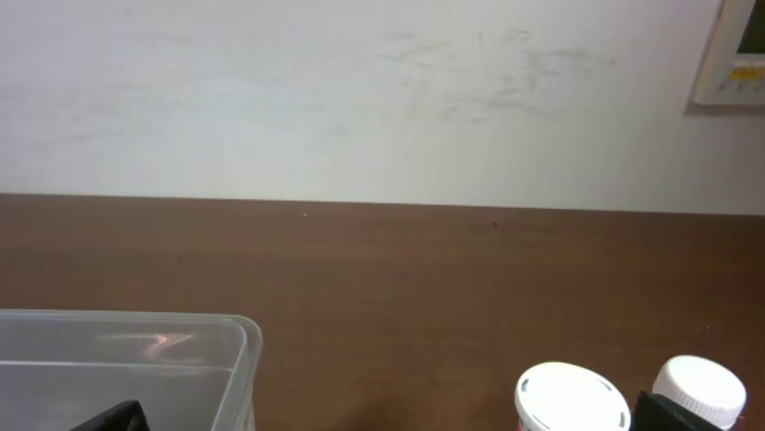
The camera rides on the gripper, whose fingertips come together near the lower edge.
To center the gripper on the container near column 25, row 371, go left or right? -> Left.
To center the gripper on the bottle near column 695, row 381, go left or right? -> Right.
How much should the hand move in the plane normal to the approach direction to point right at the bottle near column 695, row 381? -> 13.1 centimetres to the right, then 5.3 centimetres down.
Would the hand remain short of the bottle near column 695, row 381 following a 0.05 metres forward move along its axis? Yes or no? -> Yes.
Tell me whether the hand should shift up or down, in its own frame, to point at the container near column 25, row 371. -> Down.
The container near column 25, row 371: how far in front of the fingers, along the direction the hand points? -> Approx. 13.5 centimetres.
